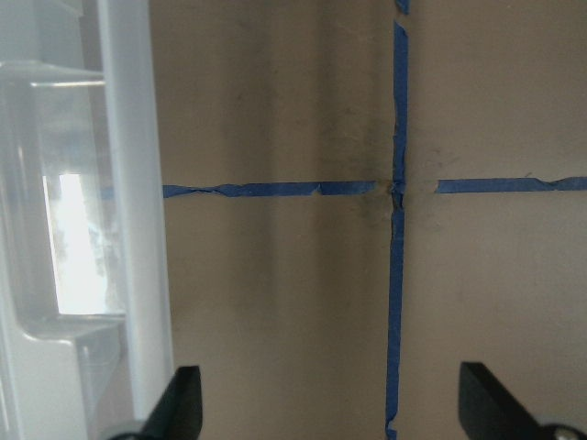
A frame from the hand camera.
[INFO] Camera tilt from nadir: 12°
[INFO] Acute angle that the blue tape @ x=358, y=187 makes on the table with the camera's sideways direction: 1°
